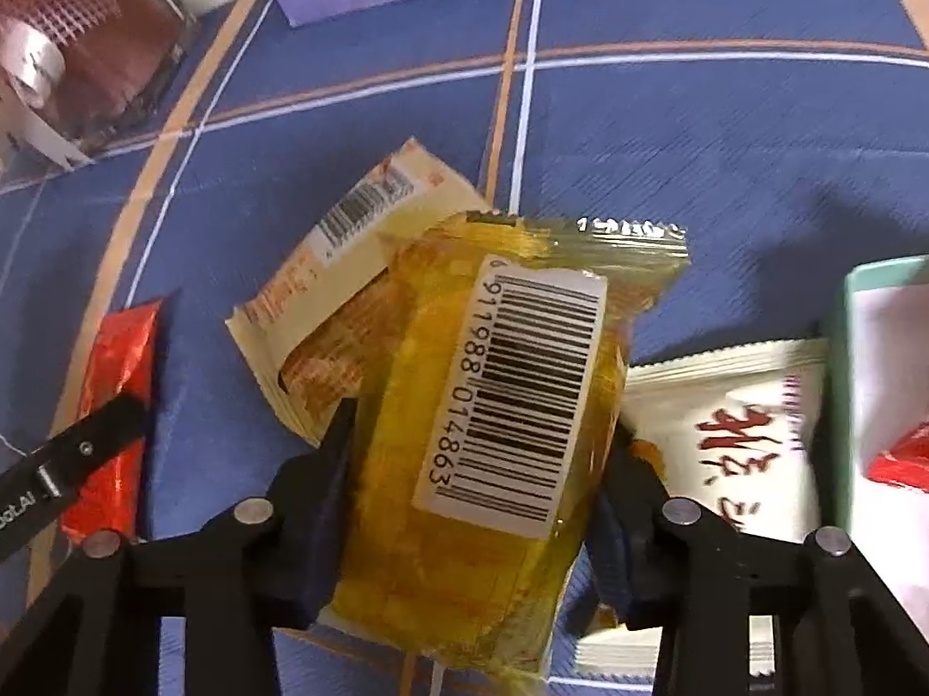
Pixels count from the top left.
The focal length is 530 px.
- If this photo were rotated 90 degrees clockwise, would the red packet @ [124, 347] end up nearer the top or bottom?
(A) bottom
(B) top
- B
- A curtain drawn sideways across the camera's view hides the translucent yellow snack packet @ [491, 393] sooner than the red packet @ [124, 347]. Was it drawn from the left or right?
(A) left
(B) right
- B
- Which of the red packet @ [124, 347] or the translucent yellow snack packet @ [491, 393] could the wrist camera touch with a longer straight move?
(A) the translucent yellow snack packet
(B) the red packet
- B
